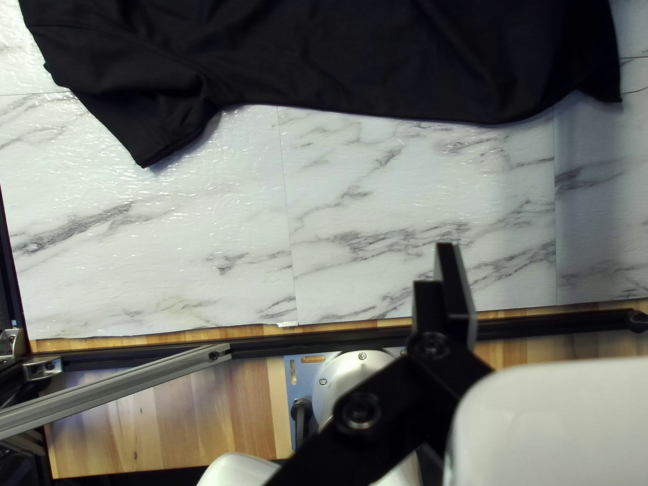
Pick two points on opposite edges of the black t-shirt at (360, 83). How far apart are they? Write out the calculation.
Physical span ~ 59.8 cm
Endpoints: (57, 83), (618, 83)
Span in the image = 618 - 57 = 561 px
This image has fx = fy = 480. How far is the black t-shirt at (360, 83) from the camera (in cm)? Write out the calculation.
Distance = focal length * physical span / span in the image = 480 * 59.8 / 561 = 51.2 cm
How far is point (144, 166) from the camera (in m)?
0.514
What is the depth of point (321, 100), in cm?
52.0
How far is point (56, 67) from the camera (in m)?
0.491
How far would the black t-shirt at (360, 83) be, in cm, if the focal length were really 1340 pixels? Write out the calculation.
Distance = focal length * physical span / span in the image = 1340 * 59.8 / 561 = 142.8 cm
